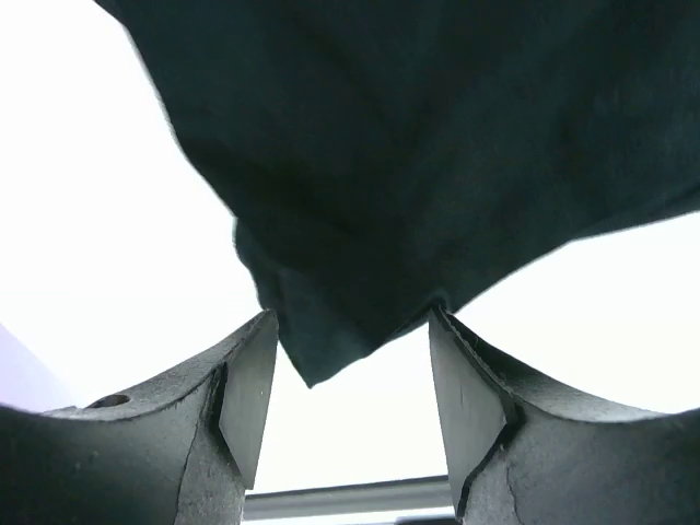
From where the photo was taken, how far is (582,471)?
5.3 cm

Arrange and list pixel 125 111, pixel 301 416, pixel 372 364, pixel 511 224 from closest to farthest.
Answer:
1. pixel 511 224
2. pixel 125 111
3. pixel 372 364
4. pixel 301 416

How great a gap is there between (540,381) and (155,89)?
14.8 cm

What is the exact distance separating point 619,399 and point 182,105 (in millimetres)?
244

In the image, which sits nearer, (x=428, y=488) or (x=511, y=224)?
(x=511, y=224)

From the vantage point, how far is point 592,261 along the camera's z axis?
0.589ft

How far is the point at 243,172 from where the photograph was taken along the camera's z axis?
15.8 centimetres

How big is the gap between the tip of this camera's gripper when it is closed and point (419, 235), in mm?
41

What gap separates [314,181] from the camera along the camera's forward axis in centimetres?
15.7

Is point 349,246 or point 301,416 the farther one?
point 301,416

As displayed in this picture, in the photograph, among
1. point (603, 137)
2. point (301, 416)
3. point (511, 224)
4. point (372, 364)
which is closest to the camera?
point (603, 137)

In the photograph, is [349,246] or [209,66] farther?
[349,246]

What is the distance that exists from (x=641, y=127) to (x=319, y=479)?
28.9 centimetres

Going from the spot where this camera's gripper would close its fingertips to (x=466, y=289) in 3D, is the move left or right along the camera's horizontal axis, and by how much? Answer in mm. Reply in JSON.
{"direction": "right", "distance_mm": 47}

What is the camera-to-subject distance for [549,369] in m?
0.22

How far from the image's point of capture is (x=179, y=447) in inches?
2.60

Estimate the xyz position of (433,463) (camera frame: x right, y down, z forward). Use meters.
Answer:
(0.050, 0.129, 0.275)

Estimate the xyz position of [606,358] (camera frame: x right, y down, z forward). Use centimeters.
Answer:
(12.1, 4.6, 20.6)

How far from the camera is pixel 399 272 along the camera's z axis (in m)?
0.17

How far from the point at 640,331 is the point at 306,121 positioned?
0.572 ft

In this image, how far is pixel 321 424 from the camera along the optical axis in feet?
0.89

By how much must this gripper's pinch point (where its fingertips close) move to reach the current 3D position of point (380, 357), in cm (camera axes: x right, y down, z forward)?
(1.5, 3.1, 8.1)

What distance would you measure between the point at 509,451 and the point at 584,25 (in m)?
0.12

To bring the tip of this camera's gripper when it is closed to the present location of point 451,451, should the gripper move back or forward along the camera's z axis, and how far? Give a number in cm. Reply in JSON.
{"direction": "back", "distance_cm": 3.7}

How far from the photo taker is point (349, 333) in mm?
185

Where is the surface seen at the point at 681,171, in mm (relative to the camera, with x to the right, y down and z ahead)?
(103, -29, 133)

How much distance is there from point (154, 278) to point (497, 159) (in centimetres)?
18.0
